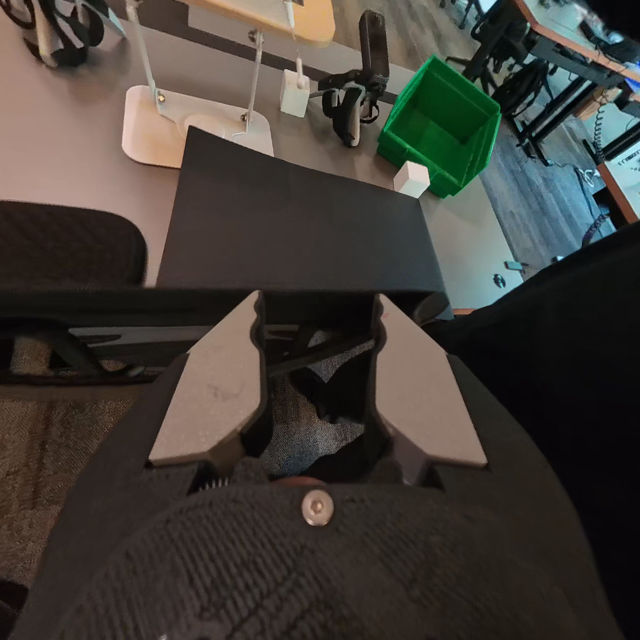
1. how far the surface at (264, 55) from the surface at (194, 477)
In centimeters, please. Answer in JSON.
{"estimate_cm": 81.5}
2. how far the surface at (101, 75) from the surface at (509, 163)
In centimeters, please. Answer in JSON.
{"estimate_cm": 310.4}
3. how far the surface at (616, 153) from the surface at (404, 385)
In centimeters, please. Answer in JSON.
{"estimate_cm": 482.4}
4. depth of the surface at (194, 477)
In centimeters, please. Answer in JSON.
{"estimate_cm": 5.8}
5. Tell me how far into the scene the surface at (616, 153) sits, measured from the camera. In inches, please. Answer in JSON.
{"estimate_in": 119.2}
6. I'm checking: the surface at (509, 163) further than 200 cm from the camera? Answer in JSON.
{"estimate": true}
